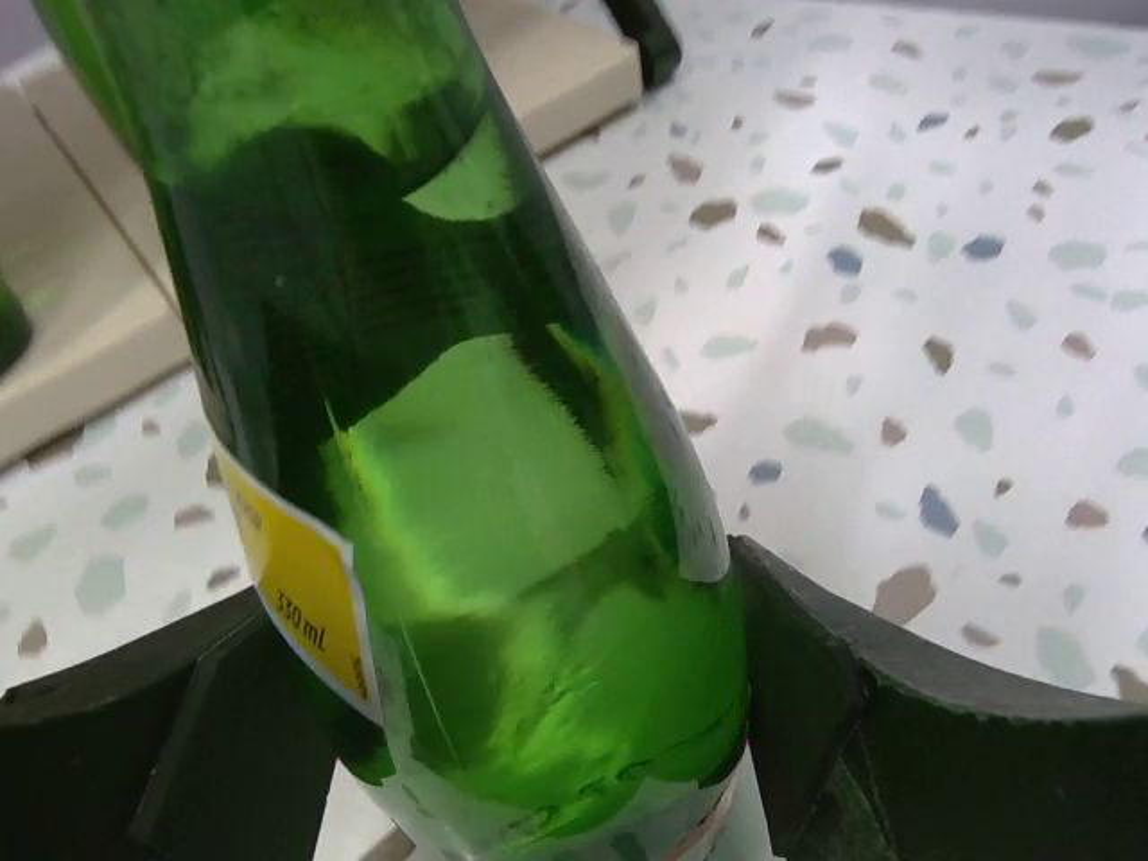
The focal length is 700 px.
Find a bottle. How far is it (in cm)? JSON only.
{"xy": [476, 512], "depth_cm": 7.6}
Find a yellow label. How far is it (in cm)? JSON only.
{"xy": [300, 564], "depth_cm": 7.9}
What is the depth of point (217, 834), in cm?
8.4
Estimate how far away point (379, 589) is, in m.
0.077
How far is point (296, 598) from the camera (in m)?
0.083
